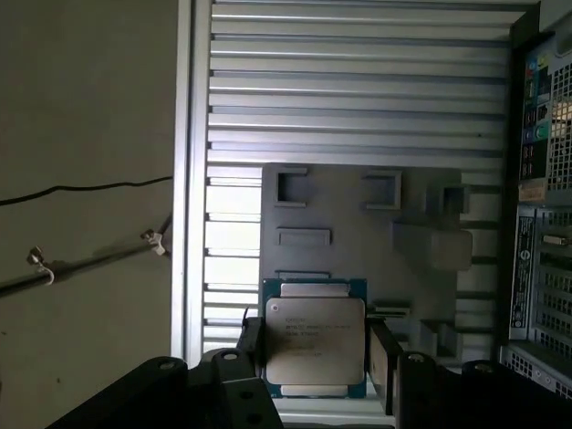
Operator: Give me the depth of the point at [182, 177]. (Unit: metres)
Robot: 0.40 m
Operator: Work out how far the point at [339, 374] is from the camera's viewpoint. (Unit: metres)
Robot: 0.15 m
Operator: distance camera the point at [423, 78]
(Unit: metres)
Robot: 0.40 m
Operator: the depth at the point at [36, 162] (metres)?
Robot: 1.21 m
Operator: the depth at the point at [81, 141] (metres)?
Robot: 1.21 m
